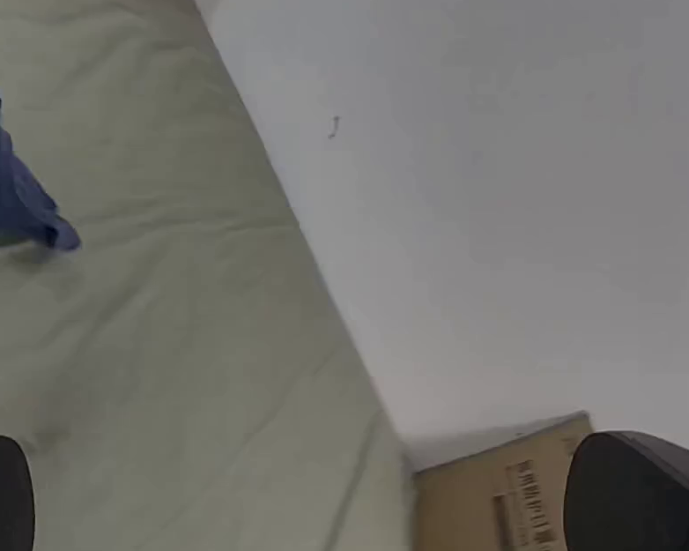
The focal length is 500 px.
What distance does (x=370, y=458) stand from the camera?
88.8cm

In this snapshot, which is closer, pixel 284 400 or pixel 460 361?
pixel 284 400

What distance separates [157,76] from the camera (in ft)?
1.95

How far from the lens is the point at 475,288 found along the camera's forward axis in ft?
3.77

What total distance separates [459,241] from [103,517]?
0.95 metres

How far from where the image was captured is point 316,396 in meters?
0.76

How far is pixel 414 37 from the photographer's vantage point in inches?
38.07

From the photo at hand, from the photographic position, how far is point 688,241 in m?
1.04

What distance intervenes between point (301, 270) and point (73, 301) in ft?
1.89

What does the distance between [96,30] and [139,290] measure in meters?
0.31

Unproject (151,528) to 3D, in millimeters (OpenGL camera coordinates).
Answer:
(-142, -198, -338)

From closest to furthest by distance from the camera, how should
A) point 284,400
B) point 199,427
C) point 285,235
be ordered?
point 199,427 → point 284,400 → point 285,235

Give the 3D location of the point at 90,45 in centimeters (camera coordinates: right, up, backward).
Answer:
(-27.6, 24.6, -45.8)

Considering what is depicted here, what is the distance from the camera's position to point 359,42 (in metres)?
0.98

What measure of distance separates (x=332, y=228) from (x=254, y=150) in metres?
0.31

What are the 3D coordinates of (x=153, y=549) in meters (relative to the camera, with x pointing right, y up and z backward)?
(-0.138, -0.213, -0.330)

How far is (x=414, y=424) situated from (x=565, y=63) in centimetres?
95.3

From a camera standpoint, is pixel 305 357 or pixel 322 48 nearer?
pixel 305 357

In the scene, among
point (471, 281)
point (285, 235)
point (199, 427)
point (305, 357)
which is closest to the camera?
point (199, 427)

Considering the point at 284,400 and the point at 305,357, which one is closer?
the point at 284,400

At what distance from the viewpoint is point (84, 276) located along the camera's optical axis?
0.36 metres

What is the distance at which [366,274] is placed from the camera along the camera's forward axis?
1163 millimetres

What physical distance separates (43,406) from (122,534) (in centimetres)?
10.9
